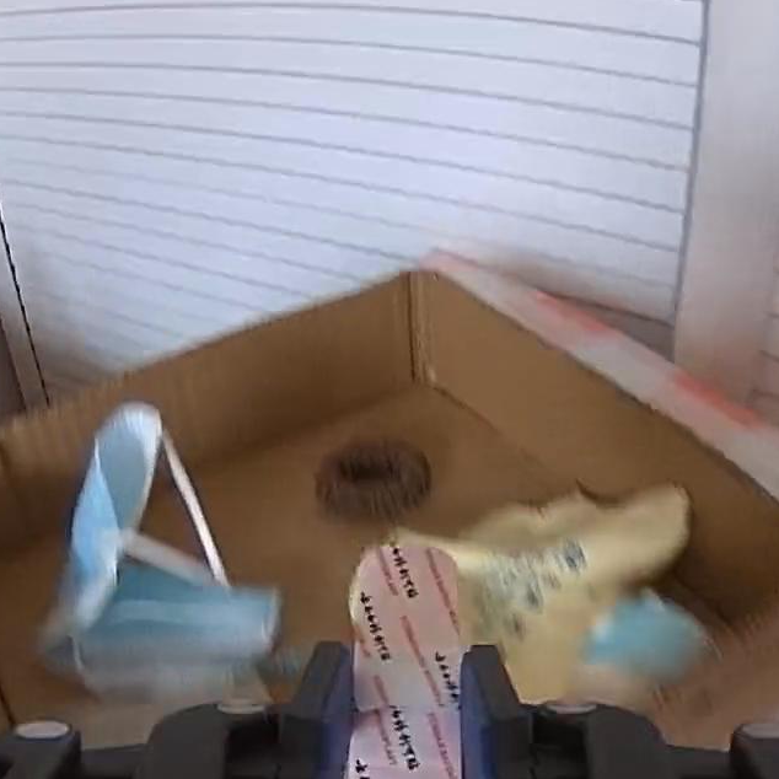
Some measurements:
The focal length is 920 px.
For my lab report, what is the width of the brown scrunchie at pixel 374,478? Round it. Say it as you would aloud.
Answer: five centimetres
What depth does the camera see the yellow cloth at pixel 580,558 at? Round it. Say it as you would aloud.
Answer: thirty-one centimetres
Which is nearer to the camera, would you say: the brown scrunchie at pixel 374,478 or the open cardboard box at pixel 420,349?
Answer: the brown scrunchie
